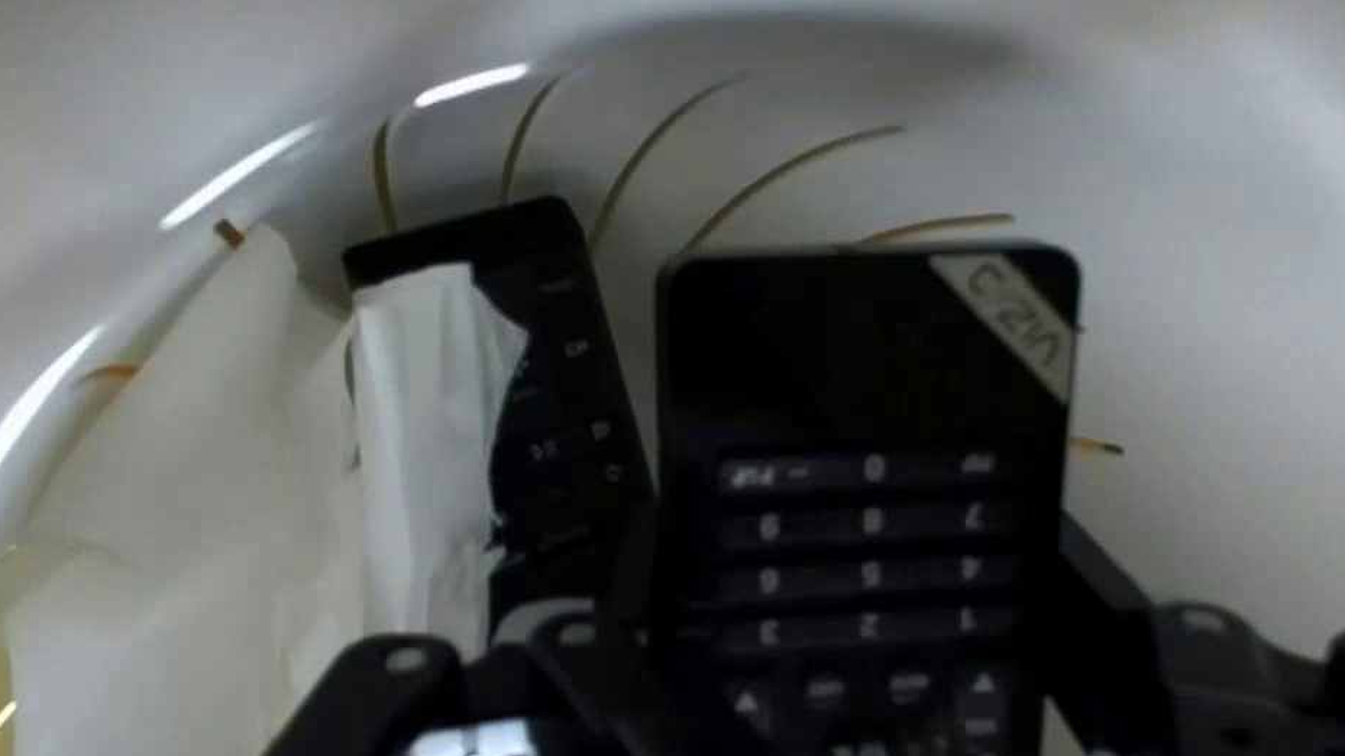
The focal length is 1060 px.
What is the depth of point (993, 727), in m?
0.149
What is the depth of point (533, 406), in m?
0.211
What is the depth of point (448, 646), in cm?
11.7
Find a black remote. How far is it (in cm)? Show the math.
Pixel: (863, 367)
Edges: (663, 518), (1057, 526)
Apparent span = sqrt((1057 - 663)**2 + (526 - 518)**2) = 394 px
True span ~ 5.3 cm
Depth = focal length * true span / apparent span = 1060 * 5.3 / 394 = 14.3 cm
